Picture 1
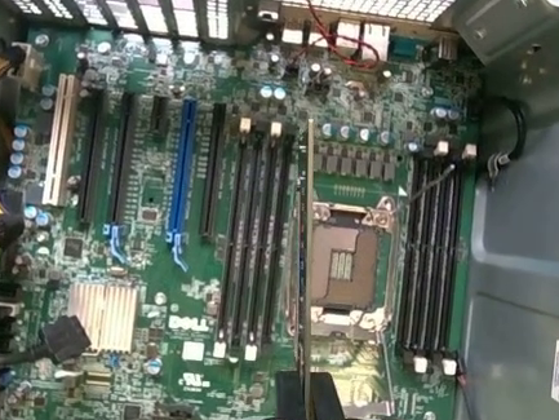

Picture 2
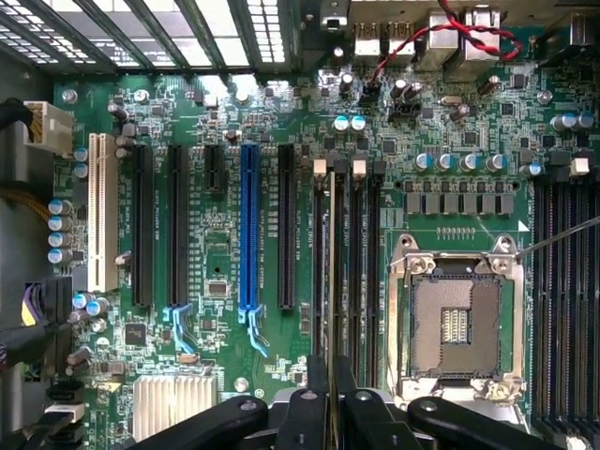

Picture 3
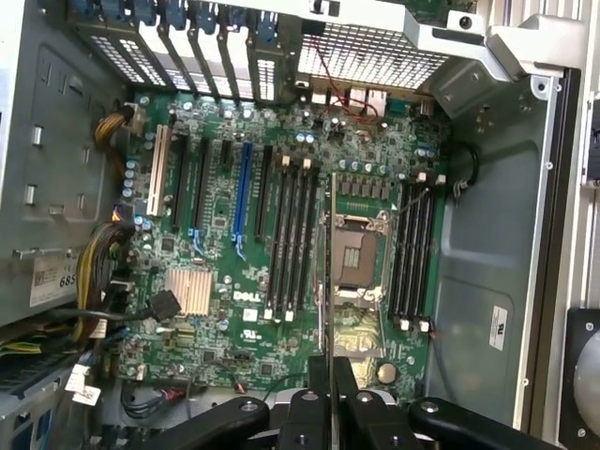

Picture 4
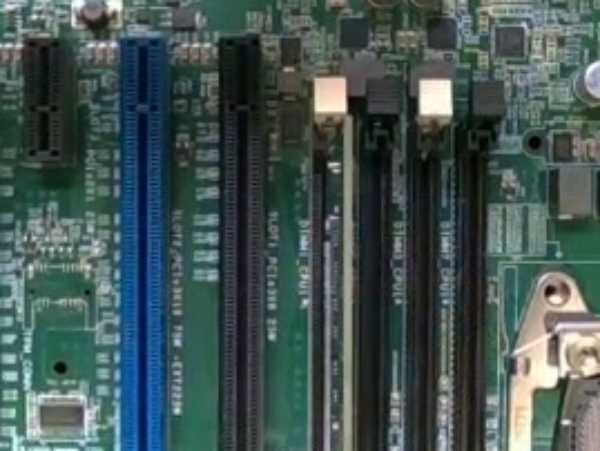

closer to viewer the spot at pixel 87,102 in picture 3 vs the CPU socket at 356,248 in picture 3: The spot at pixel 87,102 in picture 3.
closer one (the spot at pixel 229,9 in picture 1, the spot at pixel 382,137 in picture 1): The spot at pixel 229,9 in picture 1.
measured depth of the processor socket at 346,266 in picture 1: 35.6 cm.
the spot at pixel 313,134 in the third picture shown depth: 37.3 cm.
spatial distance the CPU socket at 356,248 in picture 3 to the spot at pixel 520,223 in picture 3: 15.3 cm.
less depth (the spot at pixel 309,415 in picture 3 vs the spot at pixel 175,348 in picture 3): The spot at pixel 309,415 in picture 3.
